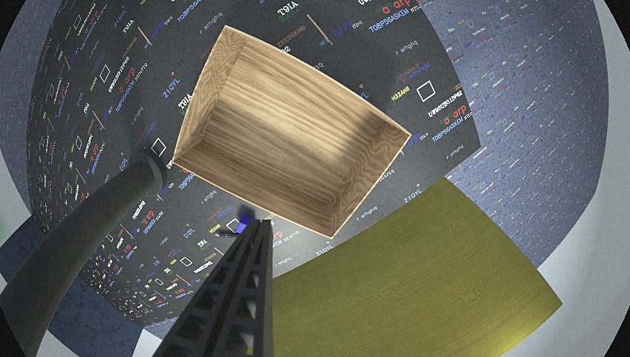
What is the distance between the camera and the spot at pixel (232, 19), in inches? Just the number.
9
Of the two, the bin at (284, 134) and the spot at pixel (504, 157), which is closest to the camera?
bin at (284, 134)
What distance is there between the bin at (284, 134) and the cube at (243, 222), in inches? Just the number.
6
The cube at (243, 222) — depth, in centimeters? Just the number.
34
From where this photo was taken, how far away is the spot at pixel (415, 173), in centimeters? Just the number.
34
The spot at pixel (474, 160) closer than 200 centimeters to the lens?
Yes
